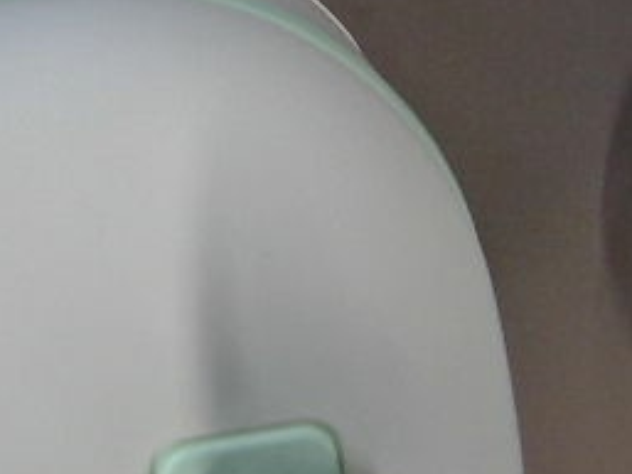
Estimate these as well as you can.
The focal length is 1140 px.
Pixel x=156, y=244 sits 0.149 metres from the camera.
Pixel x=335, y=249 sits 0.155 metres from the camera.
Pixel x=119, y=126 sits 0.148 metres from the camera.
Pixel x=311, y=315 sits 0.155 metres from the camera.
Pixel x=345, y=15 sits 0.320 metres from the camera.
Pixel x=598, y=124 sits 0.332 metres from the camera.
